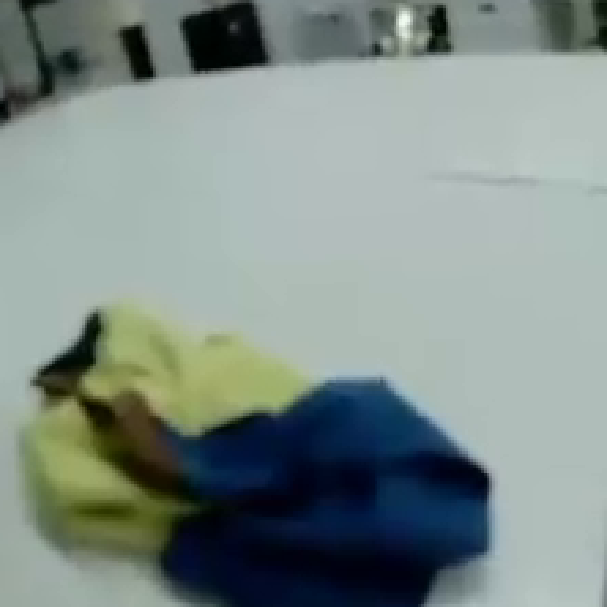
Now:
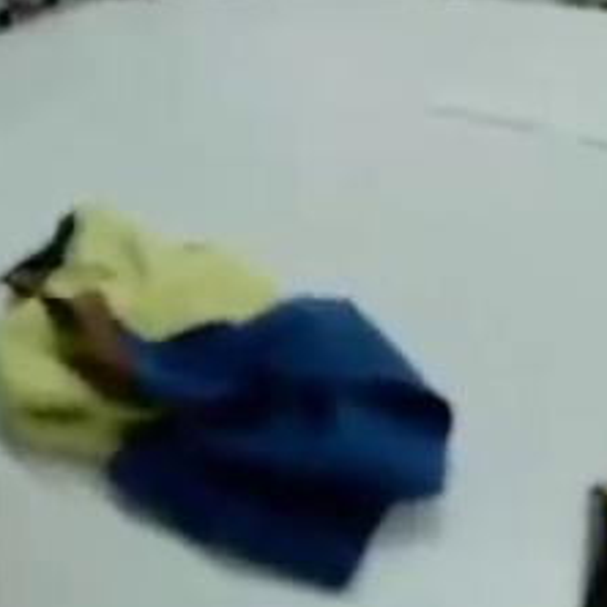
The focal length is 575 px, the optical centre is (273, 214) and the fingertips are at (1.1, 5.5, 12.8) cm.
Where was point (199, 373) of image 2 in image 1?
[241, 463]
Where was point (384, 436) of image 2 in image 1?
[427, 505]
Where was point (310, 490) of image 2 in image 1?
[359, 565]
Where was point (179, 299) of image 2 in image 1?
[213, 392]
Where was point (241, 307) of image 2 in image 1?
[276, 396]
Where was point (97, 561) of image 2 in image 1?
out of view
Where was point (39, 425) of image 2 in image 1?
[86, 521]
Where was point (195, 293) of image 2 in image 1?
[228, 385]
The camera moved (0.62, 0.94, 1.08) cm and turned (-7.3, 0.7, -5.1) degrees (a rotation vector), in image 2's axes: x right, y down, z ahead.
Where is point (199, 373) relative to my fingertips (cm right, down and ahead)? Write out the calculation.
In image 1: (241, 463)
Lens distortion: too large to triangulate
Depth ~ 23.7 cm
Right of the camera ~ -3.2 cm
Down from the camera ~ 6.8 cm
From the fingertips = (right, down, depth) - fingertips = (-3.2, 6.8, 23.7) - (1.1, 5.5, 12.8) = (-4.3, 1.3, 10.9) cm
Between the fingers? no
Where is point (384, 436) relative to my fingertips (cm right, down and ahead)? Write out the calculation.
In image 1: (427, 505)
Lens distortion: too large to triangulate
Depth ~ 21.0 cm
Right of the camera ~ 4.3 cm
Down from the camera ~ 8.7 cm
From the fingertips = (right, down, depth) - fingertips = (4.3, 8.7, 21.0) - (1.1, 5.5, 12.8) = (3.2, 3.2, 8.2) cm
Between the fingers? no
